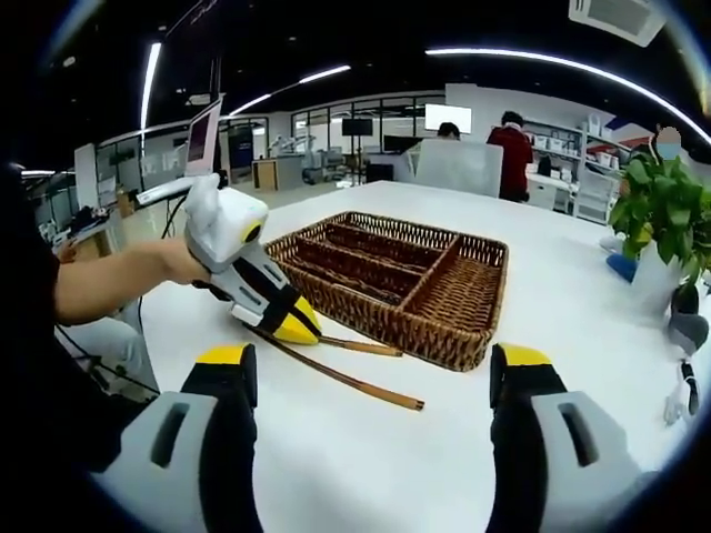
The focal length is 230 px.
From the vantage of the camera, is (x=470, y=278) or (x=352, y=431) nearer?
(x=352, y=431)

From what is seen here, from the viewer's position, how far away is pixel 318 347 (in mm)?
242

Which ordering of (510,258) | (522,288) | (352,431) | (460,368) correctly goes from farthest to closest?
(510,258)
(522,288)
(460,368)
(352,431)

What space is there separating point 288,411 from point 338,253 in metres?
0.244

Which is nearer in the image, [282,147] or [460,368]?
[460,368]

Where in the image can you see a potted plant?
(661, 210)

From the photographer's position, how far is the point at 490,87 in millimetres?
3589

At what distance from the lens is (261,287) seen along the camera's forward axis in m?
0.237

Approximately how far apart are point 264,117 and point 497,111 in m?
5.562

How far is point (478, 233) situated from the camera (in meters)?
0.559

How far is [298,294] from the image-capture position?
254 millimetres

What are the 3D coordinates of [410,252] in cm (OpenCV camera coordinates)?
(7.1, 0.5, 39.1)

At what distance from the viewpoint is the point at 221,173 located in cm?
71.7

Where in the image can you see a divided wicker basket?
[467, 333]

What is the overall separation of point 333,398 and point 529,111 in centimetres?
532.5

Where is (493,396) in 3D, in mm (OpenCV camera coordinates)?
(54, 64, 77)

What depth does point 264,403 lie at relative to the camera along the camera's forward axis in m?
0.166

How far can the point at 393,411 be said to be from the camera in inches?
6.68

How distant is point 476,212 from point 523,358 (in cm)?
74.2
